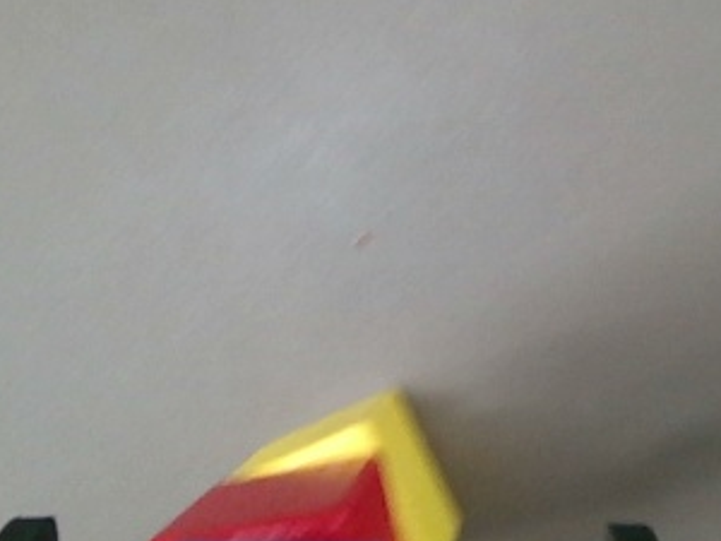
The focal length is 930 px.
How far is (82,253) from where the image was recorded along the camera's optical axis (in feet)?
1.064

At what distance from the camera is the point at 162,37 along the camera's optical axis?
1.022 ft

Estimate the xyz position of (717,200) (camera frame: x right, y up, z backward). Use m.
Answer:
(0.109, 0.021, -0.278)

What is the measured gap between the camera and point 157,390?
0.323 meters

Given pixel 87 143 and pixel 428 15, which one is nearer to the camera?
pixel 428 15

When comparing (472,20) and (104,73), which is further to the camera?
(104,73)

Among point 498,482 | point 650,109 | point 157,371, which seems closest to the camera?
point 650,109

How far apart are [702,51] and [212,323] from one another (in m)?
0.180

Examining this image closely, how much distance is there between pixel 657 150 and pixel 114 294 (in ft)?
0.610

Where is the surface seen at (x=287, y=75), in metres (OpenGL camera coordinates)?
(-0.024, 0.064, -0.304)

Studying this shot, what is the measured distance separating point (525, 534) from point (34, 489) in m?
0.171

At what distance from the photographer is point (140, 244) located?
32.0 cm

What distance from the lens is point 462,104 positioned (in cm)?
29.2

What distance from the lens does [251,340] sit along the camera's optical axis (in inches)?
12.37

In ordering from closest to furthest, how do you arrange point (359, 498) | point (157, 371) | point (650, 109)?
1. point (359, 498)
2. point (650, 109)
3. point (157, 371)

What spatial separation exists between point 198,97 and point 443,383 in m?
0.124

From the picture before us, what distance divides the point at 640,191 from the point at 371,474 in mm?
120

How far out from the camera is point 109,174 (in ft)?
1.049

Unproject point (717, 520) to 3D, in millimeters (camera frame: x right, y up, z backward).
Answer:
(110, -77, -287)

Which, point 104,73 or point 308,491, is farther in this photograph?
point 104,73

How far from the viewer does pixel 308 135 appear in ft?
0.997

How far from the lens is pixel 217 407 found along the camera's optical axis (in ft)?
1.046

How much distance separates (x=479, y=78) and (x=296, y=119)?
0.200ft
